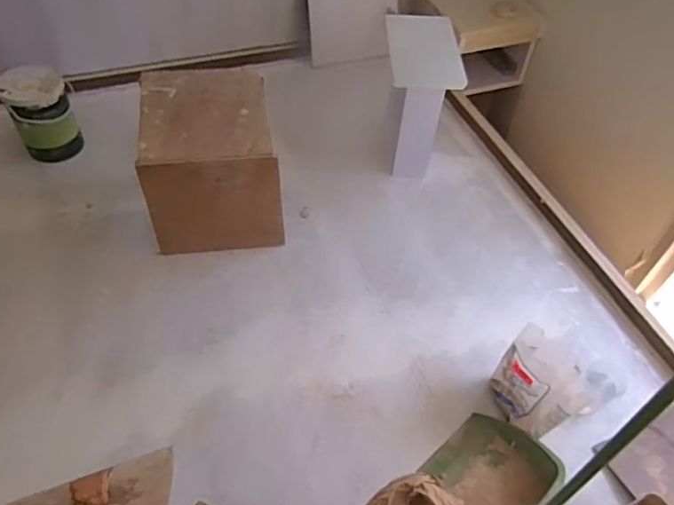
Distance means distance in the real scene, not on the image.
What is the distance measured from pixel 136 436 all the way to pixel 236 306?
1.264ft

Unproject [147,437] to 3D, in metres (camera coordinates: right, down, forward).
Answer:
(-0.404, 0.399, 1.146)

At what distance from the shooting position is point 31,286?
139.9 centimetres

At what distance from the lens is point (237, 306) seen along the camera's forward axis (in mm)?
1377

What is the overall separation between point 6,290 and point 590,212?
1907 millimetres

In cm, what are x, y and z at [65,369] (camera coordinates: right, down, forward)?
(-62.3, 27.2, 125.0)

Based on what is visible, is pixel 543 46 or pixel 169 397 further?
pixel 543 46

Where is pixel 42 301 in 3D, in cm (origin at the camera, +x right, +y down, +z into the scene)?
(-73.3, 12.7, 137.5)

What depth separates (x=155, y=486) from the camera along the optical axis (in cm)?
48.8

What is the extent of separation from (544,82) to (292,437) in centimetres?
169.8

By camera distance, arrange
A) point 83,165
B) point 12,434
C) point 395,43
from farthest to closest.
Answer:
point 83,165, point 395,43, point 12,434

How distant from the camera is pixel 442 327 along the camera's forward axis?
136.7 cm

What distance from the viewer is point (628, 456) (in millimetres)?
1174

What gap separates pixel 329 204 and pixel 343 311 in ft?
1.341

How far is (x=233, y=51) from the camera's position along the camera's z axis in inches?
82.62

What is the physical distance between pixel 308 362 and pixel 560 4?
1.595 m

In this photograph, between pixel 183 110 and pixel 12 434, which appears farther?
pixel 183 110

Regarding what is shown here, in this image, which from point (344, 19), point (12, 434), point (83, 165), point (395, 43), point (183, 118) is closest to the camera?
point (12, 434)

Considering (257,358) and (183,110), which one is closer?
(257,358)

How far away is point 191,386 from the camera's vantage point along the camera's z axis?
1.232 metres

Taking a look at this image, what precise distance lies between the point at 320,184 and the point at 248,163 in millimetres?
439

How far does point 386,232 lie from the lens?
1.624 metres

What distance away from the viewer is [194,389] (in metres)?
1.230
